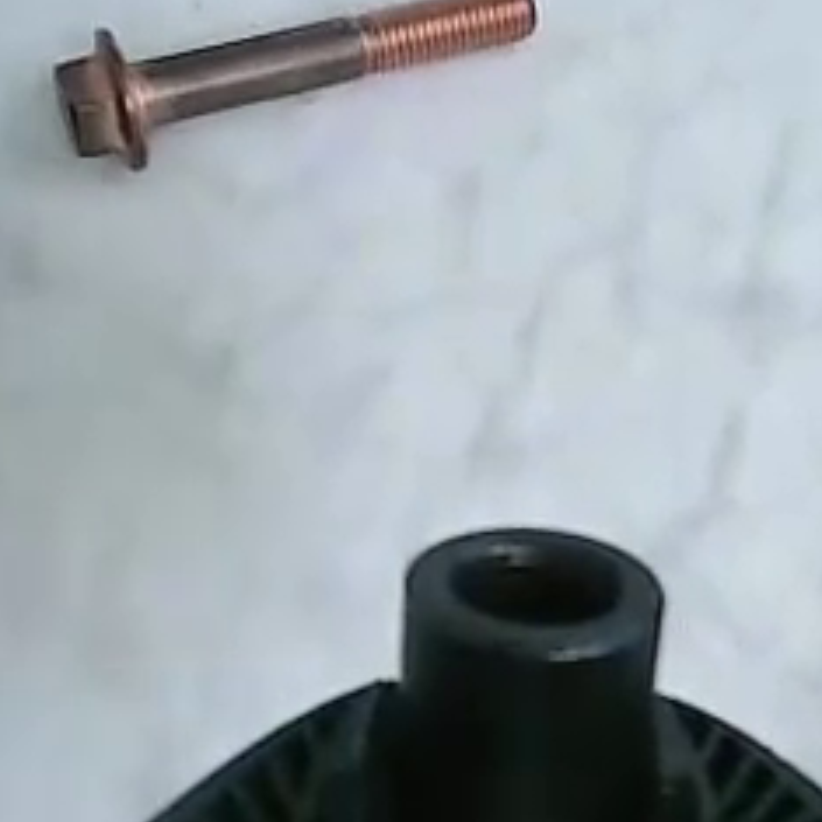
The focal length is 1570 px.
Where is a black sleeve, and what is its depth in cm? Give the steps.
Pixel: (529, 690)
Edge pixels: (365, 768), (666, 811)
Apparent size = sqrt((666 - 365)**2 + (811 - 768)**2) = 304 px
Actual size ~ 2.4 cm
Depth = focal length * actual size / apparent size = 1570 * 2.4 / 304 = 12.4 cm
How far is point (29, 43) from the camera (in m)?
0.24
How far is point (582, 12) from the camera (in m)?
0.26
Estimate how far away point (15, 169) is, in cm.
23.8
